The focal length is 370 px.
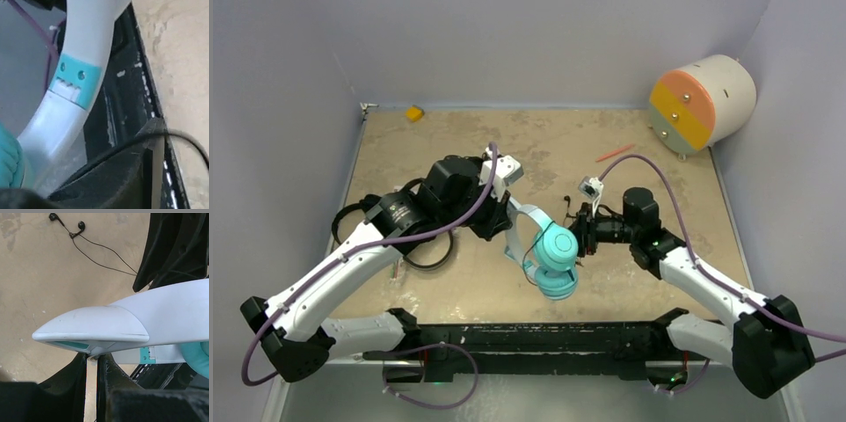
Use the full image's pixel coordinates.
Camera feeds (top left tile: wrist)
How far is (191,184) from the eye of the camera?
13.43 inches

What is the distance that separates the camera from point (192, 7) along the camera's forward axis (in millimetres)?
400

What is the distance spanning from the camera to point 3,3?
2.704ft

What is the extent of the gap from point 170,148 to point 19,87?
0.357 meters

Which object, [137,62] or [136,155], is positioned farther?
[137,62]

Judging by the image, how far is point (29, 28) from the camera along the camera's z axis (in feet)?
2.272

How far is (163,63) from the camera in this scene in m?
0.413

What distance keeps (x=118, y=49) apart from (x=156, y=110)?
0.373 ft

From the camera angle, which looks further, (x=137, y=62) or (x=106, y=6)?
(x=137, y=62)

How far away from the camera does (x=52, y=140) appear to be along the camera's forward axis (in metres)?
0.194

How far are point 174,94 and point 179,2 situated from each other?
0.114 metres

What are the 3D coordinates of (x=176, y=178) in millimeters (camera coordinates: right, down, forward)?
(70, 72, 355)

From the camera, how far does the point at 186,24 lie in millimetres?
400

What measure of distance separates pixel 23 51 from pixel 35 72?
0.257 ft

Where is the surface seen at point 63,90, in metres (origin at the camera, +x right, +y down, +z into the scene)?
(-0.019, -0.008, 0.196)

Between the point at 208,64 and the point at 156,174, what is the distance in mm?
267

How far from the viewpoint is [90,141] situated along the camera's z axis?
0.465 m

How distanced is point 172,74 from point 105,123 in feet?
0.345

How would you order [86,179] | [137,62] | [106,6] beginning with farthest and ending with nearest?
1. [137,62]
2. [106,6]
3. [86,179]

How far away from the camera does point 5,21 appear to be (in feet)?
2.575

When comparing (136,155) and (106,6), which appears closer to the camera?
(136,155)

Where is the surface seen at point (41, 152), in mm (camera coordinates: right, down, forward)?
(-29, 23, 194)

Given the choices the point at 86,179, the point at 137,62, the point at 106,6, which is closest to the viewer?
the point at 86,179
